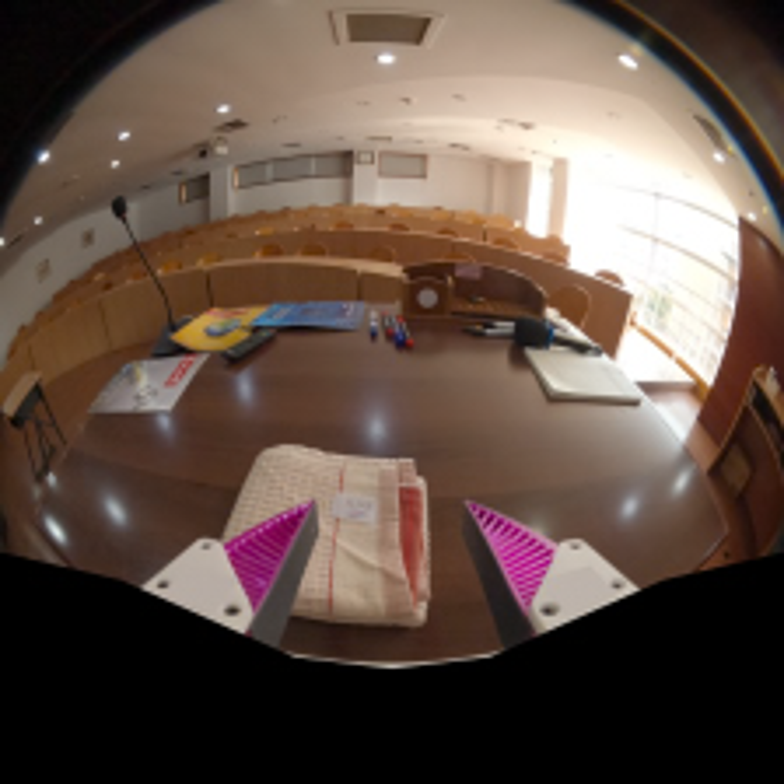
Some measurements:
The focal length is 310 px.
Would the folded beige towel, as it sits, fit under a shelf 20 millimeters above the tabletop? no
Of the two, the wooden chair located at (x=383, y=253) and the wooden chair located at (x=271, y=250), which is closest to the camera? the wooden chair located at (x=383, y=253)
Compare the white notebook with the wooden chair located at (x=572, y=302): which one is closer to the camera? the white notebook
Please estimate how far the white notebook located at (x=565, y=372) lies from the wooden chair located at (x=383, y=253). around 2403 millimeters
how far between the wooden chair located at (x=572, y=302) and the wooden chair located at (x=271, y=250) around 3116 millimeters
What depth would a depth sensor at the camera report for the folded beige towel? around 240 millimeters
